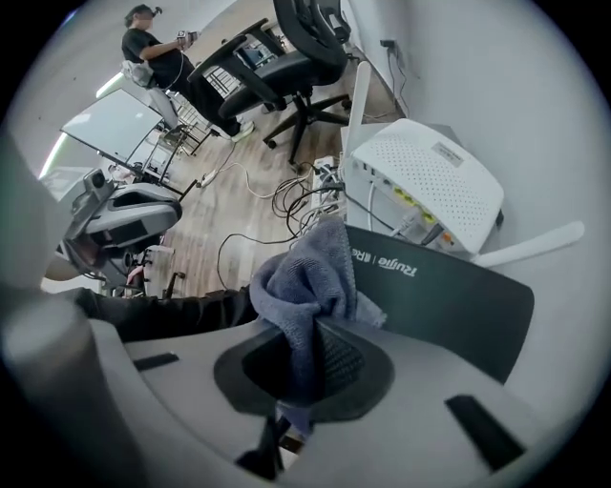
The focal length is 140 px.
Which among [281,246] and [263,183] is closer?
[281,246]

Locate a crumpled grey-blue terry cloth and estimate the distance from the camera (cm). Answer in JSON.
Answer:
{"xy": [310, 272], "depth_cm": 10.6}

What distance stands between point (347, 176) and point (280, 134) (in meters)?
1.089

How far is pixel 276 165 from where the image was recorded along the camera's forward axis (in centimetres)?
85.0

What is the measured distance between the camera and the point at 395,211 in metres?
0.153

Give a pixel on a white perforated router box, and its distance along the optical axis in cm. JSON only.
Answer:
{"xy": [425, 181], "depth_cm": 12.0}

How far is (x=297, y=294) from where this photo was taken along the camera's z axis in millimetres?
101

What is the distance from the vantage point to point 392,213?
15.4cm

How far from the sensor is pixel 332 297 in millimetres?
103

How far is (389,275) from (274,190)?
81.1cm

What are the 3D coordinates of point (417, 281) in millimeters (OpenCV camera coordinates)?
(84, 30, 95)

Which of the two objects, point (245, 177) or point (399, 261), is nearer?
point (399, 261)

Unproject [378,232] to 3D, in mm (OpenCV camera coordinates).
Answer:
(81, -13, 157)

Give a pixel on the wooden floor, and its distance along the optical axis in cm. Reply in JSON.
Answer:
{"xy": [215, 214], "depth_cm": 99.5}

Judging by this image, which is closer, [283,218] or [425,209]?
[425,209]

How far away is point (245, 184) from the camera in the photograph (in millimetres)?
932

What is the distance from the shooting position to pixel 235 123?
110.7cm

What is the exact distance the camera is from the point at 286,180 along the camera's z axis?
2.538 feet

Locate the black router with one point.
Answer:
(449, 297)

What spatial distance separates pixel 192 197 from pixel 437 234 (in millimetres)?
1912

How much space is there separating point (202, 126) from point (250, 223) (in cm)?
317.2
